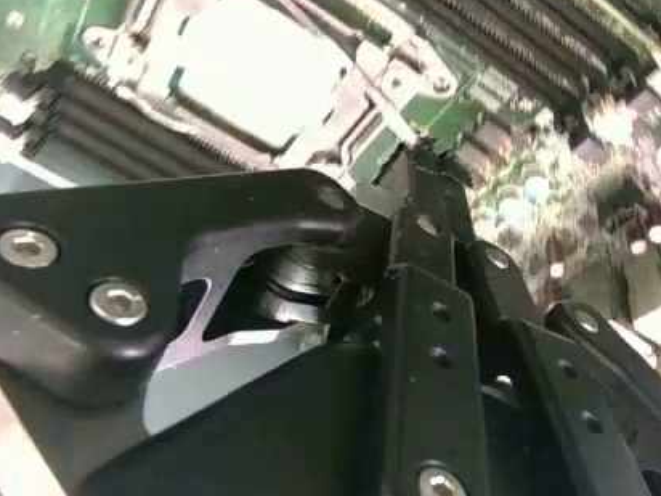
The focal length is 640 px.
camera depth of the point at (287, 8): 0.175 m.
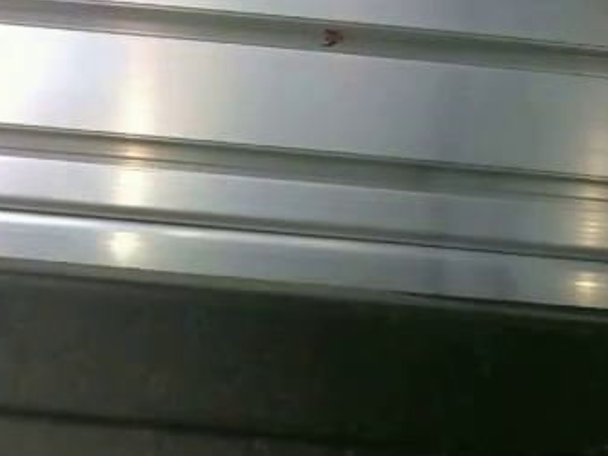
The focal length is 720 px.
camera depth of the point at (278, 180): 0.227 m.
